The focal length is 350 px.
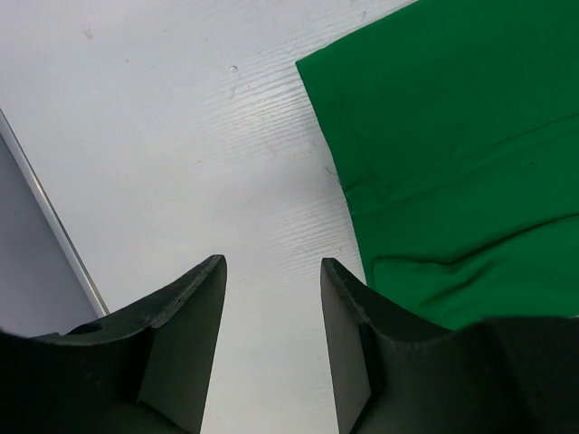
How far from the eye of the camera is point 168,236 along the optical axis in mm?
295

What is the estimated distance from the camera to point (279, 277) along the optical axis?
29.1 cm

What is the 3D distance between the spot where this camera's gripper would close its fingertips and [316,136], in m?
0.13

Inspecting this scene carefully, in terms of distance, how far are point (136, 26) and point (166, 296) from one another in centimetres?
23.1

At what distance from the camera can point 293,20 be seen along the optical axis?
0.761 ft

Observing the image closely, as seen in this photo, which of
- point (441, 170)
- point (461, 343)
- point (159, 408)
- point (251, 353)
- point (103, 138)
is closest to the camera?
point (461, 343)

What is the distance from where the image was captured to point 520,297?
262 millimetres

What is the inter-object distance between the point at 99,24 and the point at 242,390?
327 mm

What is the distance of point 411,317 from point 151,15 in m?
0.26

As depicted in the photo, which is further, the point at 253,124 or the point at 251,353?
the point at 251,353

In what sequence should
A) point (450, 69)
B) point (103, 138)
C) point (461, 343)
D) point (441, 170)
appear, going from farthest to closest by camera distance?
point (103, 138) > point (441, 170) > point (450, 69) > point (461, 343)

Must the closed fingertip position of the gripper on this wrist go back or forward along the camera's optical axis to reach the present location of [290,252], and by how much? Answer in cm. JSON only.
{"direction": "forward", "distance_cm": 13.4}

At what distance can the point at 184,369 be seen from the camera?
0.298ft

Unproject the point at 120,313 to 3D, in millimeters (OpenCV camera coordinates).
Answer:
(-40, 22, 86)

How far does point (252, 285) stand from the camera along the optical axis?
0.976 feet

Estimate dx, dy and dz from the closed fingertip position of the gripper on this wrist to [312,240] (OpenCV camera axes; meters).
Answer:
(0.026, -0.003, 0.128)

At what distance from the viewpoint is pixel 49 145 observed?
28.6 centimetres

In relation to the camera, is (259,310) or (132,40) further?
(259,310)

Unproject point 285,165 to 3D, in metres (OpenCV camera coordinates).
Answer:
(0.000, -0.042, 0.262)

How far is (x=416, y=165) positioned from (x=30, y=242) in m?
0.35

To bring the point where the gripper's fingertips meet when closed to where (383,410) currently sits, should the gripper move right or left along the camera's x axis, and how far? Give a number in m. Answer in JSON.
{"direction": "right", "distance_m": 0.024}

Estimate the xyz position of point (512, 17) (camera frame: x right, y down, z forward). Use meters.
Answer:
(0.138, -0.125, 0.213)

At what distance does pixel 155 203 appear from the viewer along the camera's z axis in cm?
28.8

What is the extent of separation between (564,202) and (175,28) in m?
0.29

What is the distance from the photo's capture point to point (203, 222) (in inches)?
11.28

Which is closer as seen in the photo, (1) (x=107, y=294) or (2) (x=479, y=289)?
(2) (x=479, y=289)

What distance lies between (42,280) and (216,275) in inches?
11.33
